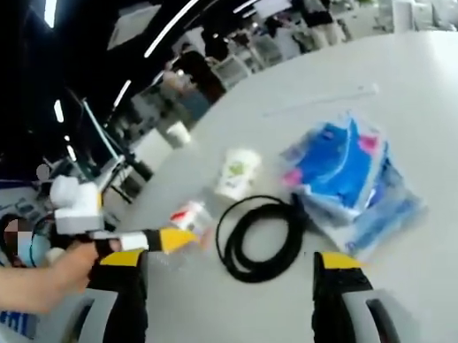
To pick up the paper cup at 240,171, how wide is it across in cm?
5.0
